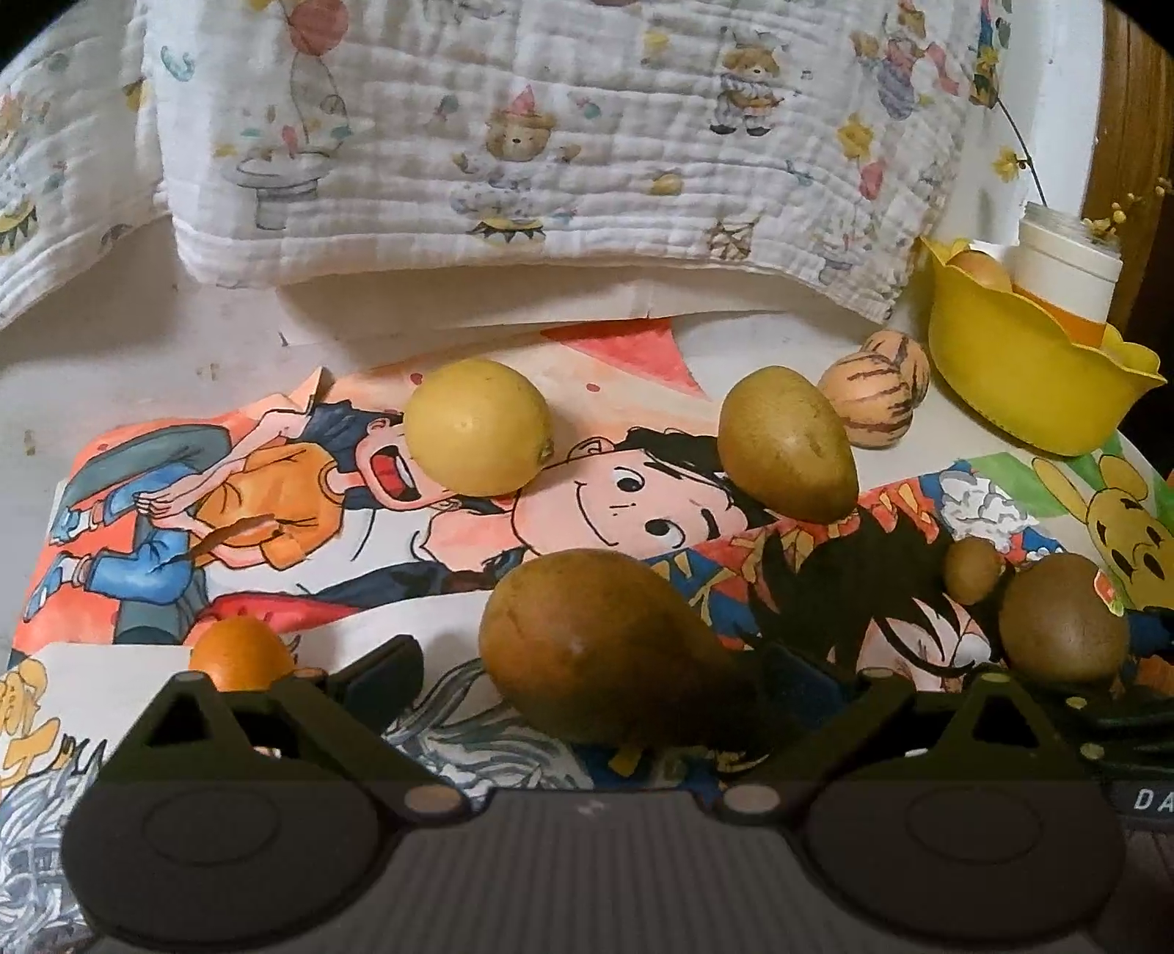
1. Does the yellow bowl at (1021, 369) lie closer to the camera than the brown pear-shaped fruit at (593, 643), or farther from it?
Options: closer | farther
farther
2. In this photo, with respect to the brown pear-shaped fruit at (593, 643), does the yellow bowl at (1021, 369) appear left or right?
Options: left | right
right
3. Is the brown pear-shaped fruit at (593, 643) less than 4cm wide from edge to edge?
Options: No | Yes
No
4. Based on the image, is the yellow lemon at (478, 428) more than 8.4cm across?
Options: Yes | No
No
